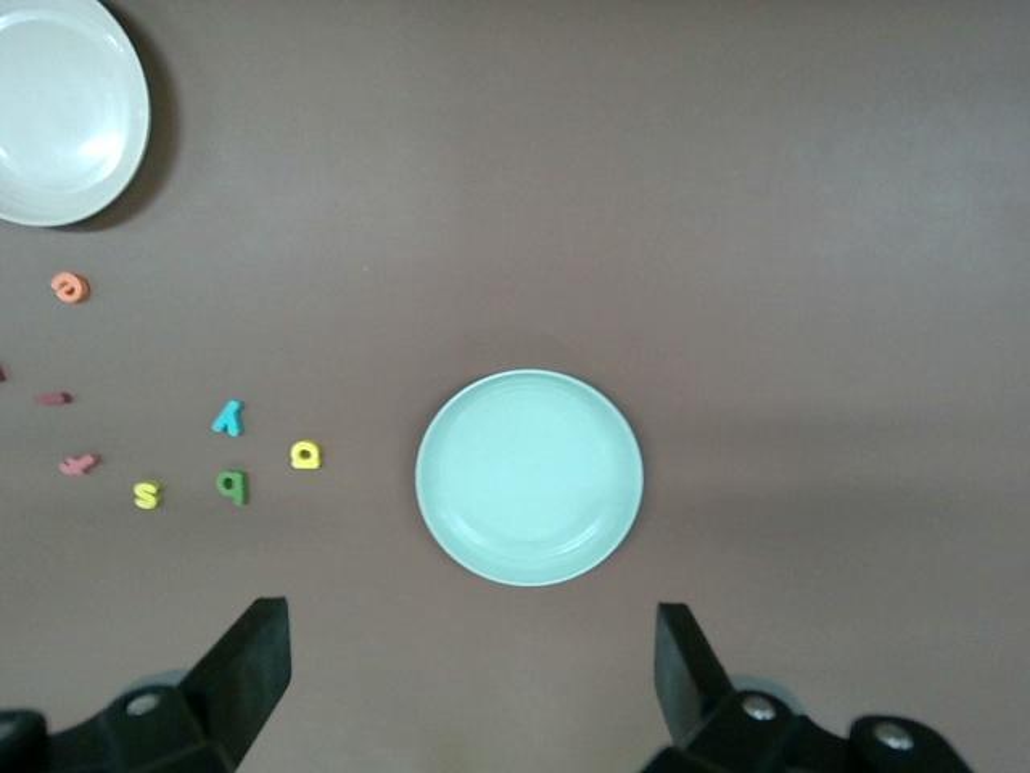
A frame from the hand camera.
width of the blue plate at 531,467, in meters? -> 0.200 meters
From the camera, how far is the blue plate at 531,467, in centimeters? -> 56.8 centimeters
